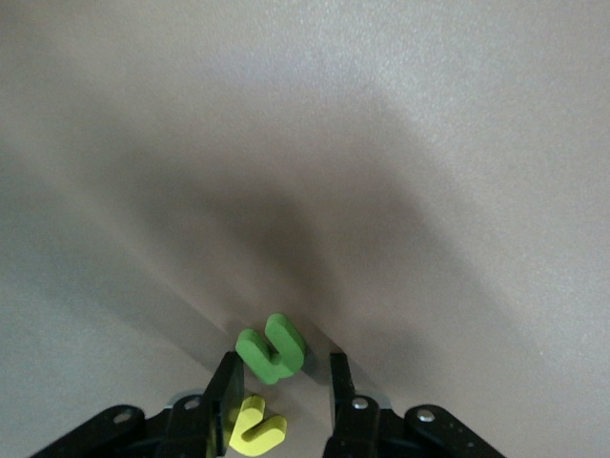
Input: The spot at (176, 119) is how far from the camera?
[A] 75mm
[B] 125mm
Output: B
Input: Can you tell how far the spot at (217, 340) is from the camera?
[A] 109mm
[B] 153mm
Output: B
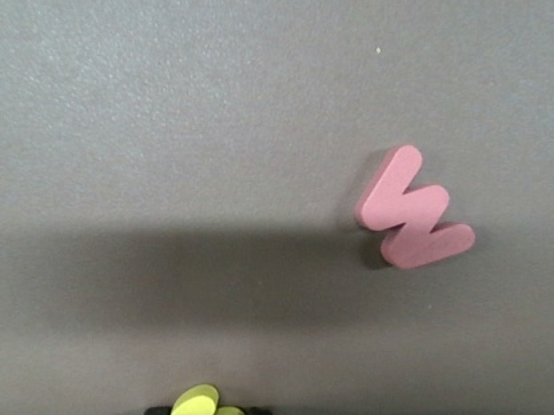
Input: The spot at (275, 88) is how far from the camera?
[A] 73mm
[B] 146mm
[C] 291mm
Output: B
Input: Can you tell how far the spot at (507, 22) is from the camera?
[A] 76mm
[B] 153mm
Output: B
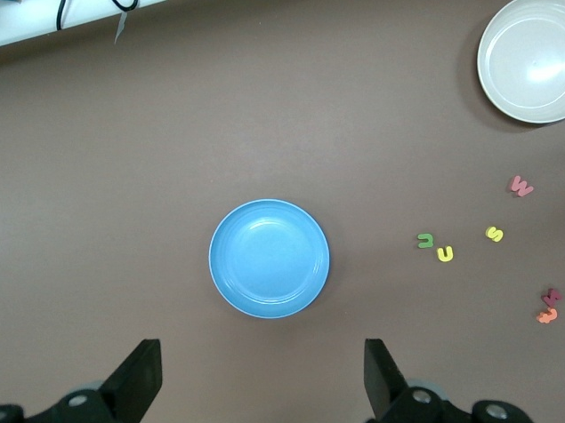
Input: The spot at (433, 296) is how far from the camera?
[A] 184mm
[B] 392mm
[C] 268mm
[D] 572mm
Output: D
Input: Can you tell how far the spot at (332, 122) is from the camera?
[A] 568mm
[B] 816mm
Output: A
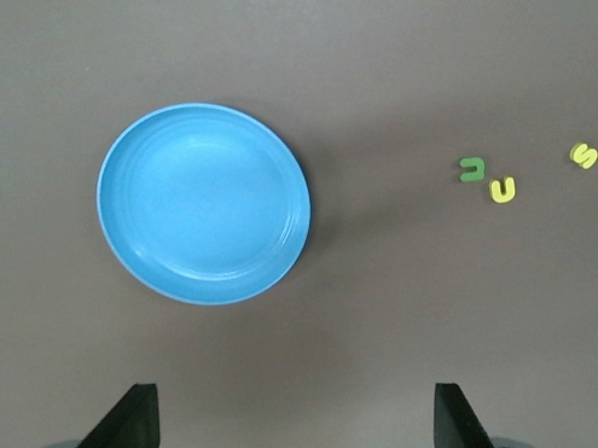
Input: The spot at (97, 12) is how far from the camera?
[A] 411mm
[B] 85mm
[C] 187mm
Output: A
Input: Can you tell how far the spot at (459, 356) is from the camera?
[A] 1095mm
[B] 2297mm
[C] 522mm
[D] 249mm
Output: C
